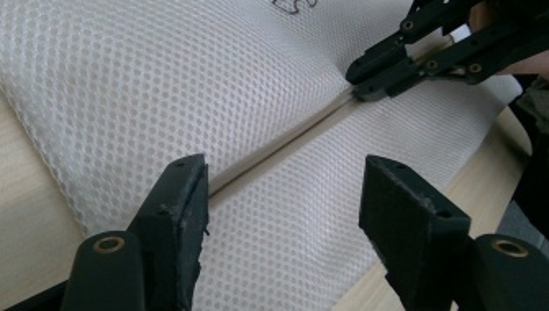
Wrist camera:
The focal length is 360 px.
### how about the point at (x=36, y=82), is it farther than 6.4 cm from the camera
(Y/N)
Y.

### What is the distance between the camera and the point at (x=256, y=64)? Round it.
Close to 20 cm.

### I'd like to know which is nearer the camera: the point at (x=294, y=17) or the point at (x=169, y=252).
The point at (x=169, y=252) is nearer the lens.

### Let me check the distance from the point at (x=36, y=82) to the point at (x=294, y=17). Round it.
I'd say 17 cm.

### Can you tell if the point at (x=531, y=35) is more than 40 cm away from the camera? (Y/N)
N.

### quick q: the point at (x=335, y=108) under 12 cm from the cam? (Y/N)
N.

